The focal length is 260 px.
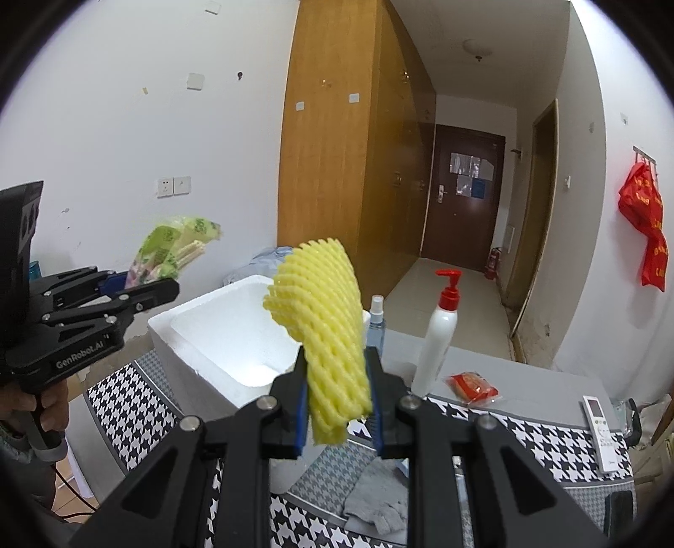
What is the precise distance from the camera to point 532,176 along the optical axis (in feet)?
6.07

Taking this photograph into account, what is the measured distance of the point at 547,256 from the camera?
4.578 ft

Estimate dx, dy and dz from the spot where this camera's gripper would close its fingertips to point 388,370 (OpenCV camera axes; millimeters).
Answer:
(87, 108, 297)

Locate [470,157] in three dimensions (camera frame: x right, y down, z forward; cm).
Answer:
(187.9, -182.2, 297.0)

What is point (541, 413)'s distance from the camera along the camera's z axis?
0.30 metres

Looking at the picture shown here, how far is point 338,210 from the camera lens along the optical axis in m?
1.45

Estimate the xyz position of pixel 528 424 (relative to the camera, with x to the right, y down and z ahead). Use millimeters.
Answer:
(310, 222, 286)

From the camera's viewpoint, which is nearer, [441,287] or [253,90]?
[253,90]

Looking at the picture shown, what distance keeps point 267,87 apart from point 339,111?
0.48 meters

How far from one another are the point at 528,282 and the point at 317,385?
291.2 centimetres

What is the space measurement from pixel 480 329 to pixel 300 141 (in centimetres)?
204.0

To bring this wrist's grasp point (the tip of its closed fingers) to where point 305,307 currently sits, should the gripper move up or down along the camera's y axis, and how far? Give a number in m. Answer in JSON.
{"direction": "up", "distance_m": 0.027}

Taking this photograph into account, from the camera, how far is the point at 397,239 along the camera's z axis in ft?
7.62

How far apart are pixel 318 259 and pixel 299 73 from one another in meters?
1.74

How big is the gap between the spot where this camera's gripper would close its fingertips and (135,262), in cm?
16.8

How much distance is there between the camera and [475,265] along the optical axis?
135.88 inches

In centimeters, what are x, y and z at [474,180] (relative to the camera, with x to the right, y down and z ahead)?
(194.6, -150.7, 305.7)

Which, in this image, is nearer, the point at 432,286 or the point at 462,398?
the point at 462,398

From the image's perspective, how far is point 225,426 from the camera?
0.07m

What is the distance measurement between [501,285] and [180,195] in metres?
3.33

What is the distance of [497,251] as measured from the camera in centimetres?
311.2

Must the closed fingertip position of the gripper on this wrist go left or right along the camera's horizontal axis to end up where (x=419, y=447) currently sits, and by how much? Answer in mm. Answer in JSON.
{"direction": "right", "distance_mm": 21}

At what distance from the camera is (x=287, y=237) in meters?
1.68

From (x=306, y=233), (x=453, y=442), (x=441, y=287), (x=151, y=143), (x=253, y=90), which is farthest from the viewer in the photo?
(x=441, y=287)

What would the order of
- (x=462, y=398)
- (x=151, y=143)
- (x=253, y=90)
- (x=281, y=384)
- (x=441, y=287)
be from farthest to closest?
(x=441, y=287), (x=253, y=90), (x=151, y=143), (x=462, y=398), (x=281, y=384)

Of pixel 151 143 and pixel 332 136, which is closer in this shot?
pixel 151 143

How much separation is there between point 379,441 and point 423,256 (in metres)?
3.98
